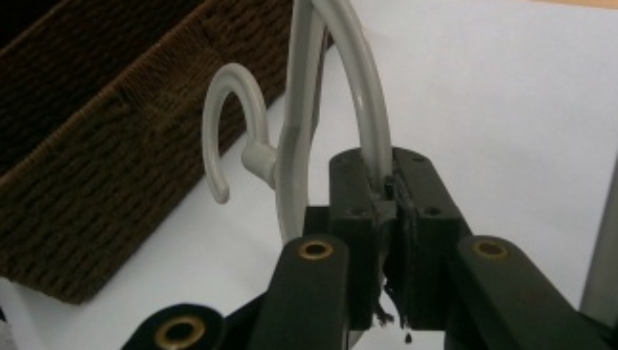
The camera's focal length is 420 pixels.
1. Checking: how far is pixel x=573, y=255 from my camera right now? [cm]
22.3 centimetres.
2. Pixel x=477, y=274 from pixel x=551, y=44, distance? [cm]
31.9 centimetres.
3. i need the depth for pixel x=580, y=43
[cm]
30.0 centimetres.
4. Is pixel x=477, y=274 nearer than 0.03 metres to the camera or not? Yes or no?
No.
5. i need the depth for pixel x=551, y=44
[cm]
31.0 centimetres.
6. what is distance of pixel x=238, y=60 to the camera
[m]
0.361 metres.
